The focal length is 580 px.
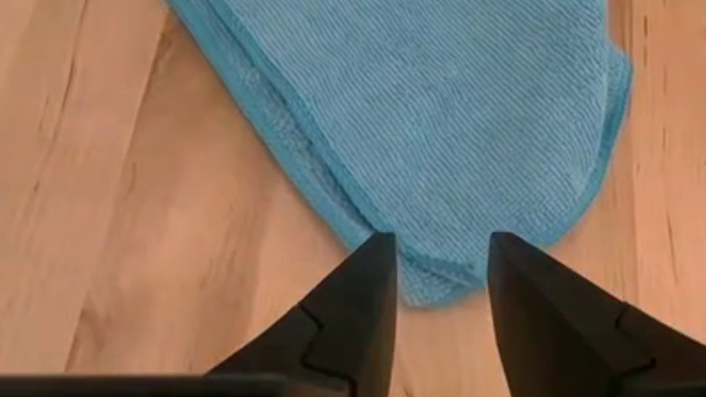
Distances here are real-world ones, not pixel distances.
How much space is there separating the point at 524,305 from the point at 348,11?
17.0cm

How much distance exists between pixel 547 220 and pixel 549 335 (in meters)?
0.138

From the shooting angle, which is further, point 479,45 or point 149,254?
point 479,45

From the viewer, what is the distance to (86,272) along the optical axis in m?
0.192

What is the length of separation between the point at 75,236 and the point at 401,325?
0.362 ft

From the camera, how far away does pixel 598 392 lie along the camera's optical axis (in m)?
0.063

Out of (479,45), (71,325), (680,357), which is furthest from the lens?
(479,45)

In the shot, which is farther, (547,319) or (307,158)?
(307,158)

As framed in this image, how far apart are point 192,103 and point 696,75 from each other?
0.207 m

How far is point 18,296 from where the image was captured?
0.619 feet

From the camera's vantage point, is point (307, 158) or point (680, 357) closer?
point (680, 357)

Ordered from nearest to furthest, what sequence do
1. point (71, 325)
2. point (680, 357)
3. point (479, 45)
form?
point (680, 357)
point (71, 325)
point (479, 45)

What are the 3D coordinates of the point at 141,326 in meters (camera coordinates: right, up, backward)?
(-0.066, -0.040, -0.189)

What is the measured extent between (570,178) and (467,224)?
0.044 m

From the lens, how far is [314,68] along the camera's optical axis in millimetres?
217

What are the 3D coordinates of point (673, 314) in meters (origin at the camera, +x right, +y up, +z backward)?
(0.116, -0.042, -0.203)

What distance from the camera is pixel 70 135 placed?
204mm

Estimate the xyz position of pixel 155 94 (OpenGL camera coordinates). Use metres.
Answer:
(-0.071, 0.038, -0.211)

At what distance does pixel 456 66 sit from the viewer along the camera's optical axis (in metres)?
0.223

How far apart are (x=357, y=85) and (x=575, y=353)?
0.163 metres

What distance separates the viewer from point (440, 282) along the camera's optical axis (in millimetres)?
196

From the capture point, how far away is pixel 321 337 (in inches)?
2.66

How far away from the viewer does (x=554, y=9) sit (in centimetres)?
22.3
